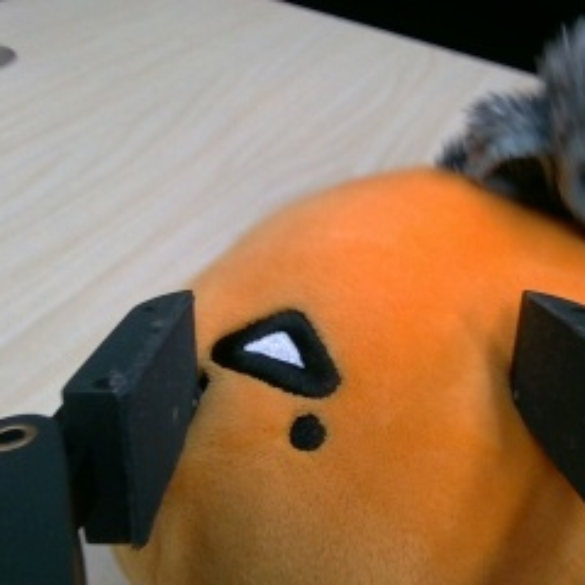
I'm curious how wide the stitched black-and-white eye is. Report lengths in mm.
14 mm
